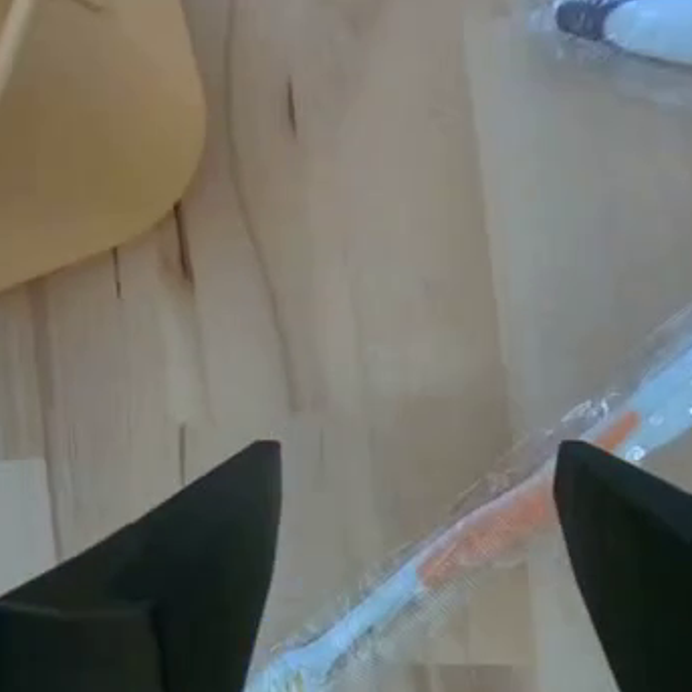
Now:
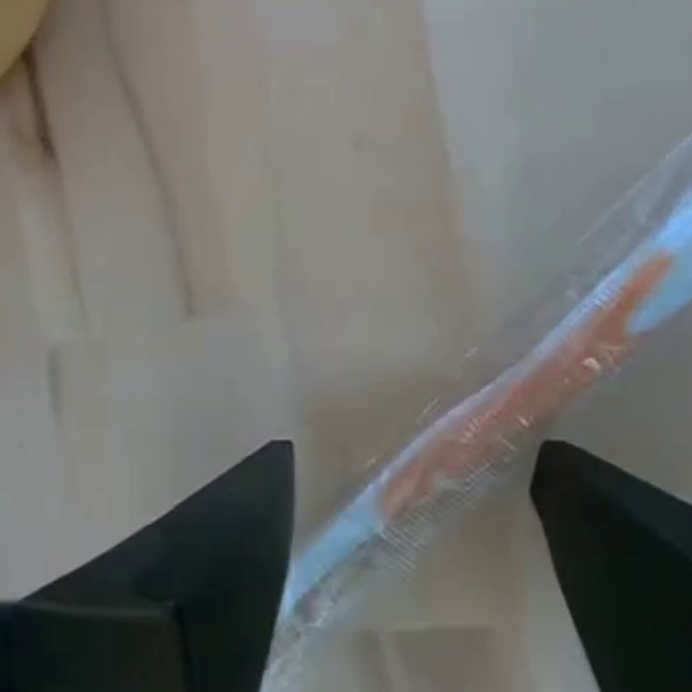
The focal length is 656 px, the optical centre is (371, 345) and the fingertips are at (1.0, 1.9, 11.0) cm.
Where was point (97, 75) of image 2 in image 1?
[231, 224]
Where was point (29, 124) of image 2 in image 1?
[173, 254]
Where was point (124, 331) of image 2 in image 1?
[242, 414]
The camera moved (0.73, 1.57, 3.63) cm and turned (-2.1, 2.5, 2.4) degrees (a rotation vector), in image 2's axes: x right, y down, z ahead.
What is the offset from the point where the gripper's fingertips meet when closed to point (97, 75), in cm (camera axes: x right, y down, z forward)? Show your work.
Match in image 1: (231, 224)
Lens distortion: small
Corrected for the turn = (231, 224) rotated by (2.1, -2.5, -2.4) degrees = (194, 204)
Parallax in y = 204 - 75 = 129 px
Pixels from centre = 204 - 345 = -141 px
Depth = (focal length * move down - pixels from centre * move ahead) / parallax = (656 * 1.57 - (-141) * 3.63) / 129 = (1029.92 - (-511.83)) / 129 = 1541.75 / 129 = 12.0 cm
Right of the camera = (x - centre x) * depth / focal length = (97 - 371) * 12.0 / 656 = -5.0 cm
Down from the camera = (y - centre y) * depth / focal length = (75 - 345) * 12.0 / 656 = -4.9 cm
Offset = (right, down, depth) - fingertips = (-5.0, -4.9, 12.0) - (1.0, 1.9, 11.0) = (-6.0, -6.8, 1.0) cm
Is that point where the fingertips would close? no
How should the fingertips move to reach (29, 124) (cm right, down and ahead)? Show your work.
Match in image 1: (173, 254)
Lens distortion: small
Corrected for the turn = (173, 254) rotated by (2.1, -2.5, -2.4) degrees = (136, 237)
Parallax in y = 237 - 124 = 113 px
Pixels from centre = 237 - 345 = -108 px
Depth = (focal length * move down - pixels from centre * move ahead) / parallax = (656 * 1.57 - (-108) * 3.63) / 113 = (1029.92 - (-392.04)) / 113 = 1421.96 / 113 = 12.6 cm
Right of the camera = (x - centre x) * depth / focal length = (29 - 371) * 12.6 / 656 = -6.6 cm
Down from the camera = (y - centre y) * depth / focal length = (124 - 345) * 12.6 / 656 = -4.2 cm
Offset = (right, down, depth) - fingertips = (-6.6, -4.2, 12.6) - (1.0, 1.9, 11.0) = (-7.6, -6.1, 1.6) cm
Is that point where the fingertips would close? no
